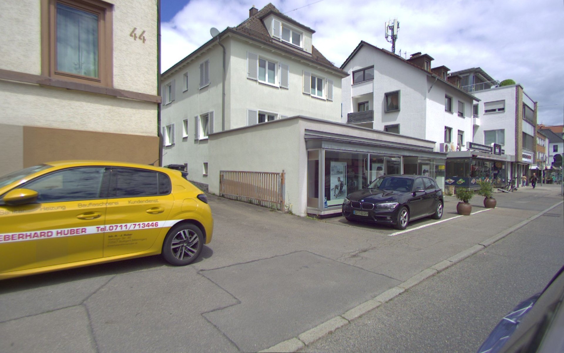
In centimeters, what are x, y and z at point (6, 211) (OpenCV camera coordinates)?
(-280, 38, 301)

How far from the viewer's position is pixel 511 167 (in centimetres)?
3191

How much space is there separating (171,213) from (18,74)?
11.5 ft

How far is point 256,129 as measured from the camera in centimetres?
1096

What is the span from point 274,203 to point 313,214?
152 cm

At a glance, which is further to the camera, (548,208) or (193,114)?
(193,114)

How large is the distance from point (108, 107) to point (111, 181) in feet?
8.79

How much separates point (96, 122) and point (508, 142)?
3896 cm

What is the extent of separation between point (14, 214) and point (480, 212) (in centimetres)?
1363

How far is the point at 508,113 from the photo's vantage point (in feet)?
105

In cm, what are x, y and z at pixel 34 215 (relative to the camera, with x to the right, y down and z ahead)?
(-262, 43, 314)

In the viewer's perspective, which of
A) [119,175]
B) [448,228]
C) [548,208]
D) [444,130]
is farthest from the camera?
[444,130]

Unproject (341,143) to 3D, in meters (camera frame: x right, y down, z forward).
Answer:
(2.05, -0.91, 9.46)

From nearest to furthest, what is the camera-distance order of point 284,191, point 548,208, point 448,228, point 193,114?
1. point 448,228
2. point 284,191
3. point 548,208
4. point 193,114

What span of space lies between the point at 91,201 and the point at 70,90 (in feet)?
9.69

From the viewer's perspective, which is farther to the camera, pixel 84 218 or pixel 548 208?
pixel 548 208

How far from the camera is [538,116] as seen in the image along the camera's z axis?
38563 mm

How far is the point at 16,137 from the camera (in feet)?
15.8

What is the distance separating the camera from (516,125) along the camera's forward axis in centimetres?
3138

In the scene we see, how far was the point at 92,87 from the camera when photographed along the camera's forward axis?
5450 mm

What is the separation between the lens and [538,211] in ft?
40.0

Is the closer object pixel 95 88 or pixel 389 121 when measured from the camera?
pixel 95 88

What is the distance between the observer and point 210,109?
625 inches
